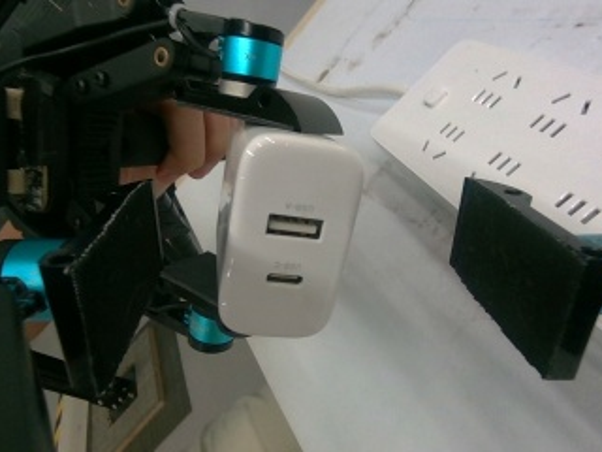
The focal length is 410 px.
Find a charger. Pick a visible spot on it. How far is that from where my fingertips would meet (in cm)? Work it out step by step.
Where the fingertips would meet: at (306, 249), depth ≈ 11.2 cm
Charger: at (292, 185), depth ≈ 8.5 cm
Ahead = object depth − fingertip depth = 8.5 − 11.2 = -2.7 cm
Right of the fingertips ≈ -0.5 cm
Down from the fingertips ≈ -1.5 cm
Total distance = √(ahead² + right² + down²) = √((-2.7)² + (-0.5)² + (-1.5)²) = 3.1 cm
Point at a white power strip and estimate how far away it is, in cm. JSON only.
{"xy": [505, 117], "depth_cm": 21.1}
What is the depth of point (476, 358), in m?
0.190
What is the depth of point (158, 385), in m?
1.700
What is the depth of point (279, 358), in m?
0.276
